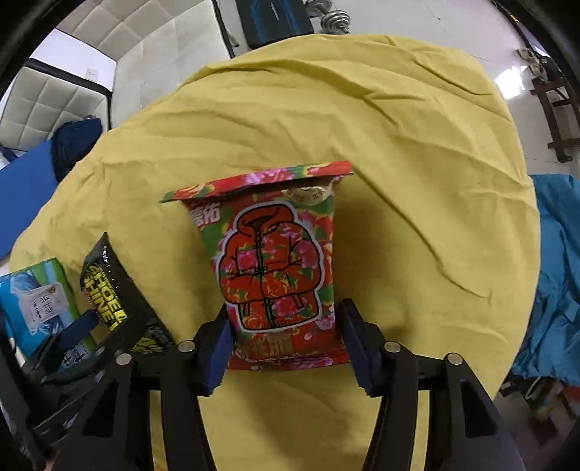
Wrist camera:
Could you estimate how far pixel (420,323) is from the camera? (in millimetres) 111mm
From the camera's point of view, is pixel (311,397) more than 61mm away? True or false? True
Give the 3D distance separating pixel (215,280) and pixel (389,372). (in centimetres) 10.9cm
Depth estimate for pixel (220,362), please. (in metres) 0.079m
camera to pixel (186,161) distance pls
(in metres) 0.118m
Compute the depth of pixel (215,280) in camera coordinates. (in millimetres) 133mm
